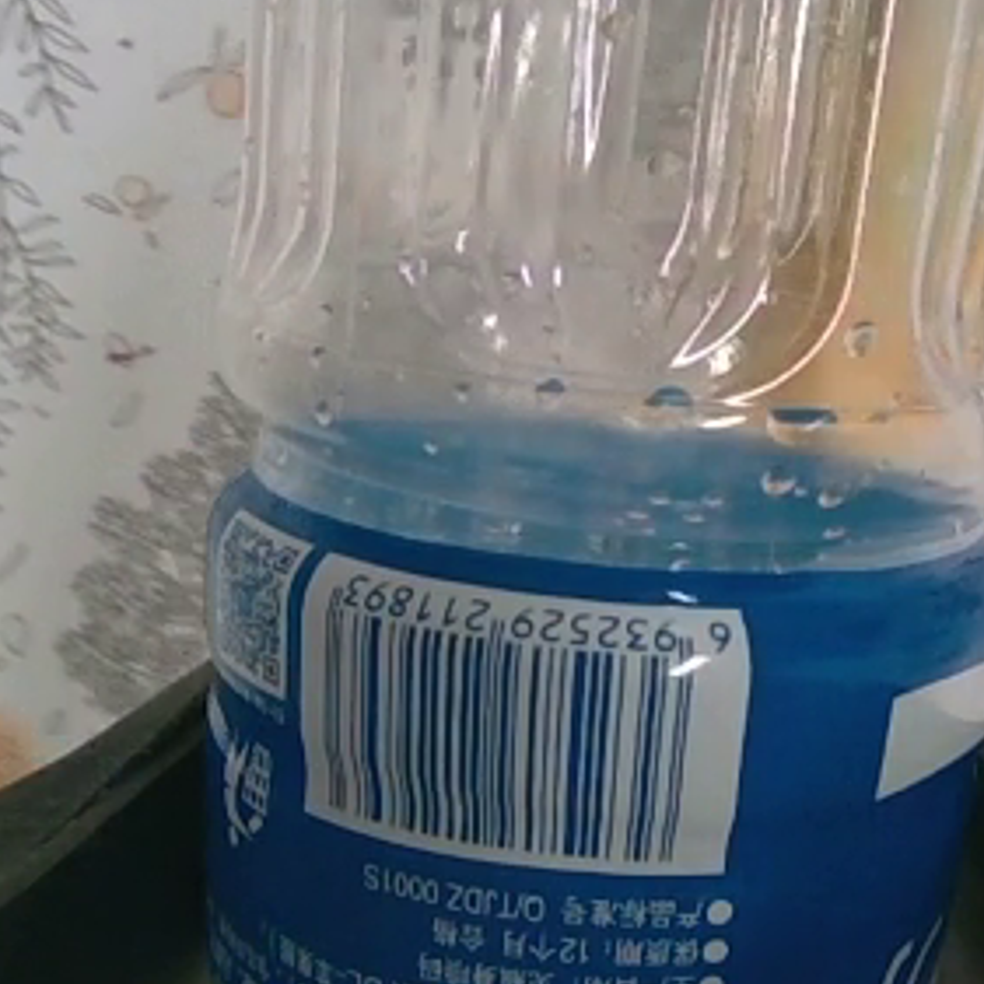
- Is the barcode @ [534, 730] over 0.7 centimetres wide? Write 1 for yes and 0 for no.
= 1
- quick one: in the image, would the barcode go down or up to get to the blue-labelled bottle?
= down
